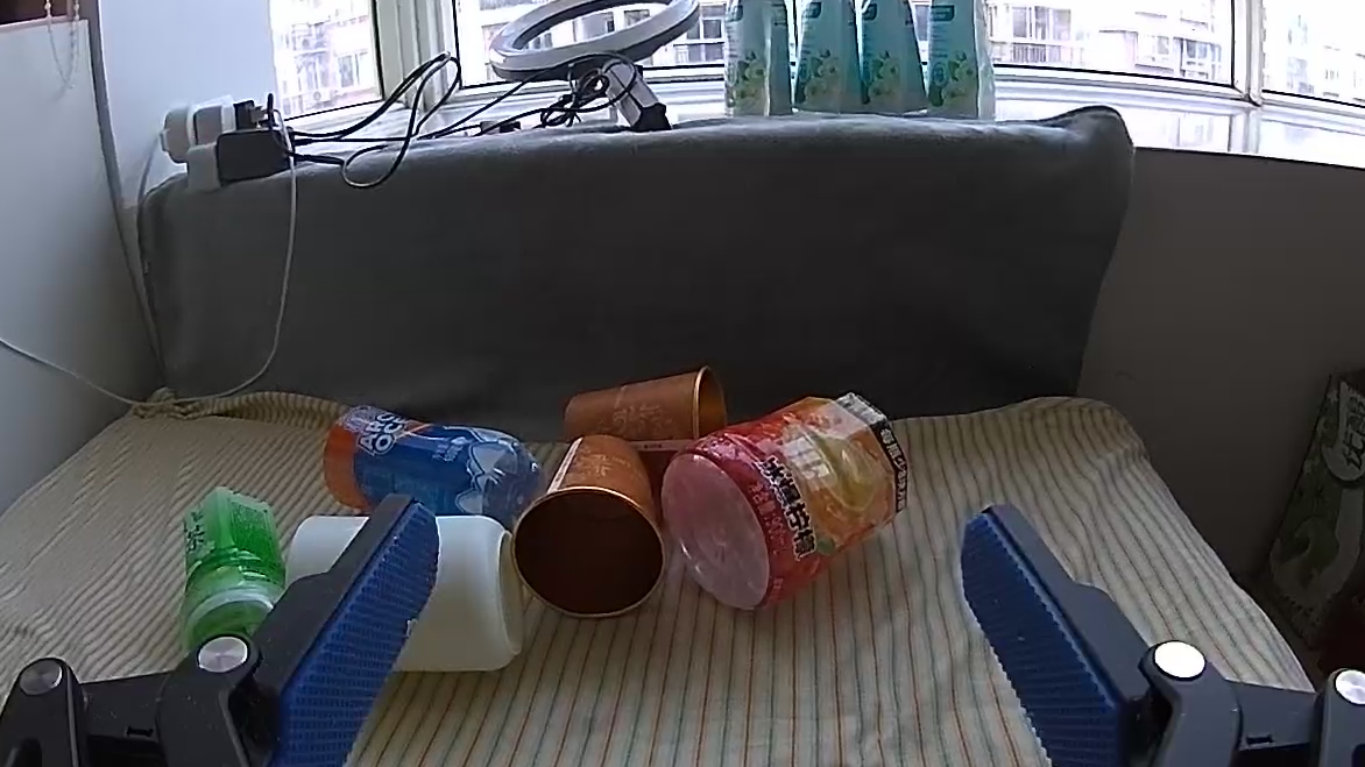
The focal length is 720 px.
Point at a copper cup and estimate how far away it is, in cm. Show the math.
Location: (588, 541)
Opposite edges: (544, 493), (661, 575)
Span in the image = sqrt((661 - 544)^2 + (575 - 493)^2) = 143 px
True span ≈ 6.7 cm
Depth = focal length * true span / span in the image = 720 * 6.7 / 143 = 33.7 cm
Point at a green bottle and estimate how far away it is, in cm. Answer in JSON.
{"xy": [233, 552], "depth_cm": 27.5}
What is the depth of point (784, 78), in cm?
61.6
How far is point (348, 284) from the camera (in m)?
0.51
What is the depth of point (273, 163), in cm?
52.2
